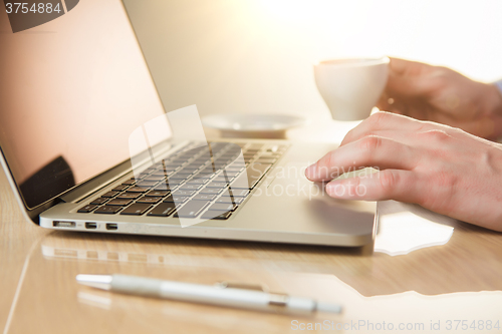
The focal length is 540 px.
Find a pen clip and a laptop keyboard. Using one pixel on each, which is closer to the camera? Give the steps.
Pen clip: at (240, 286), depth ≈ 30.2 cm
Laptop keyboard: at (192, 183), depth ≈ 43.1 cm
Comparison: 30.2 < 43.1
Answer: pen clip
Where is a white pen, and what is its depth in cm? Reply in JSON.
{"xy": [205, 293], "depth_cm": 29.9}
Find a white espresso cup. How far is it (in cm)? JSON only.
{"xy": [351, 85], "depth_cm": 60.4}
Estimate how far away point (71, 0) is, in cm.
47.1
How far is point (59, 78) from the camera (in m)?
0.438
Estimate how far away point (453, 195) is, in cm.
37.8
